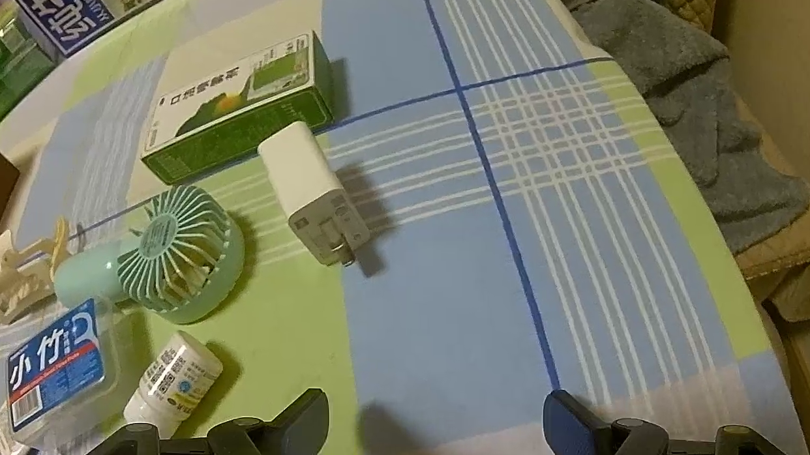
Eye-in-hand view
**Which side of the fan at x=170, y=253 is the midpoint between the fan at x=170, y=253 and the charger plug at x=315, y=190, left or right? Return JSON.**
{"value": "right"}

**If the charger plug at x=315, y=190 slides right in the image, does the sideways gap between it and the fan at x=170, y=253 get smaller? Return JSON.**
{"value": "no"}

